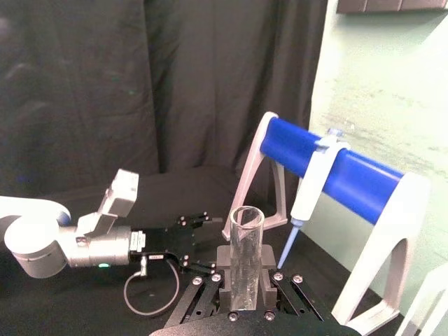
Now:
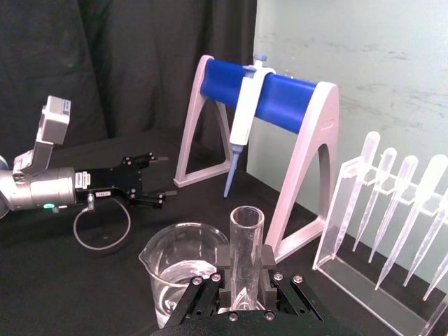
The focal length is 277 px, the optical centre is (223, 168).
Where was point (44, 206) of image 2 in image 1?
[99, 265]
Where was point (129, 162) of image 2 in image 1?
[183, 223]
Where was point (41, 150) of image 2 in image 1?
[105, 220]
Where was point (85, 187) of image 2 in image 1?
[139, 250]
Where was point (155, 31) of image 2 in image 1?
[216, 74]
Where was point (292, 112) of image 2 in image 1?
[369, 198]
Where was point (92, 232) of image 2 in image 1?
[139, 285]
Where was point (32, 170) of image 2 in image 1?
[94, 234]
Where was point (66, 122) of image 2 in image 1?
[133, 200]
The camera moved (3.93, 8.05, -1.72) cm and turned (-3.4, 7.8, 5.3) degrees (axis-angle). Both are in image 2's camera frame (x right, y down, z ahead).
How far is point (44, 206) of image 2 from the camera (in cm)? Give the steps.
Same point in image 1: (99, 265)
Lens distortion: small
With the camera's turn undone = (99, 265) rotated by (3.4, -7.8, -5.3) degrees = (63, 266)
Disparity in y = 266 - 206 = 60 px
Pixels from centre = 266 - 168 = 98 px
Depth = (focal length × move down - pixels from centre × move ahead) / disparity = (277 × 8.05 - 98 × (-1.72)) / 60 = (2229.85 - (-168.56)) / 60 = 2398.41 / 60 = 40.0 cm
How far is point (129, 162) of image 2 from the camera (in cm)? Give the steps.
Same point in image 1: (183, 223)
Lens distortion: small
With the camera's turn undone = (183, 223) rotated by (3.4, -7.8, -5.3) degrees = (149, 213)
Disparity in y = 213 - 162 = 51 px
Pixels from centre = 213 - 168 = 45 px
Depth = (focal length × move down - pixels from centre × move ahead) / disparity = (277 × 8.05 - 45 × (-1.72)) / 51 = (2229.85 - (-77.4)) / 51 = 2307.25 / 51 = 45.2 cm
